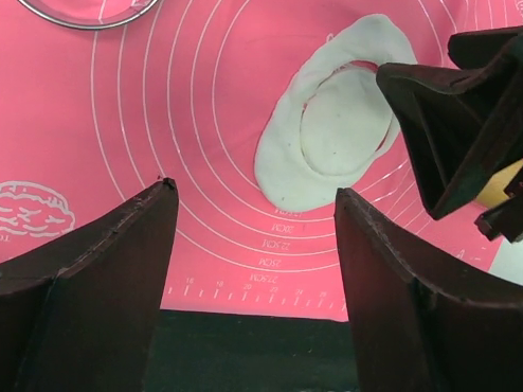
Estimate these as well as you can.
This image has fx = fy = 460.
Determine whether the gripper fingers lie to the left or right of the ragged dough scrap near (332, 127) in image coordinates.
left

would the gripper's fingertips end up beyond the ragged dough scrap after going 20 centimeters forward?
yes

